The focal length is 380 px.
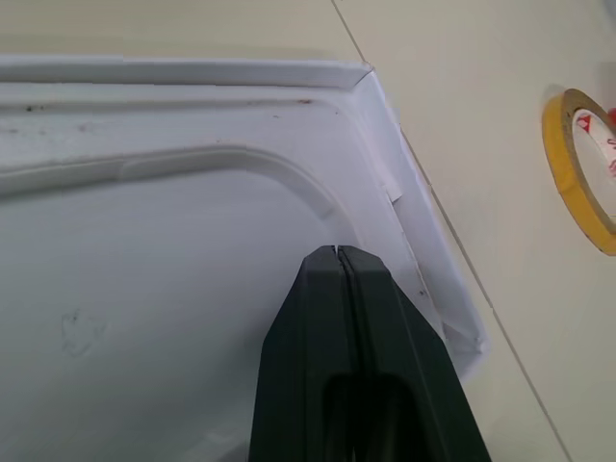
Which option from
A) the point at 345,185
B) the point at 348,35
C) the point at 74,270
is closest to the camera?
the point at 74,270

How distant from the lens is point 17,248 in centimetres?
7.1

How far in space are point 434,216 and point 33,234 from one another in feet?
0.352

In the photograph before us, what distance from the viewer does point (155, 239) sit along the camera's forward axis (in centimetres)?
8.4

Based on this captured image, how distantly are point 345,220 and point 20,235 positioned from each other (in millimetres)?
79

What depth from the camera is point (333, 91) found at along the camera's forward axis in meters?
0.133

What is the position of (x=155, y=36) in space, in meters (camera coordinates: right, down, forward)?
(-0.042, -0.055, 0.107)

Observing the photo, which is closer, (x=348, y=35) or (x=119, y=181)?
(x=119, y=181)

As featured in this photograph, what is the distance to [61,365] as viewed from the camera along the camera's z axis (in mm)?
71

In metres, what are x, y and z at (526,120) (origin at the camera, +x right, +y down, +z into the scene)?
(0.141, -0.069, 0.237)

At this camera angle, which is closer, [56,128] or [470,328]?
[56,128]

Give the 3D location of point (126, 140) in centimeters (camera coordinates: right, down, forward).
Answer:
(-3.9, -2.0, 8.4)

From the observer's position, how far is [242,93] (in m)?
0.109

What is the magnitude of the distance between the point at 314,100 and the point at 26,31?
7.8 centimetres

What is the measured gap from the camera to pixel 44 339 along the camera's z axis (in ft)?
0.230

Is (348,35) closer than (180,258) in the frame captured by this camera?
No

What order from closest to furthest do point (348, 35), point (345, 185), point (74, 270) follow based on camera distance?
point (74, 270) < point (345, 185) < point (348, 35)

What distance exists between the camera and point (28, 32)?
89 mm

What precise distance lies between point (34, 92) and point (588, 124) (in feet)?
1.071

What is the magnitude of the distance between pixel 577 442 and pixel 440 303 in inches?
4.29

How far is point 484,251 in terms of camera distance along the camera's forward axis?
6.66 inches

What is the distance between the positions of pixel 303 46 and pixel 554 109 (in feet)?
0.611

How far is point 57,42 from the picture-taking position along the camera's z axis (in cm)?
9.2
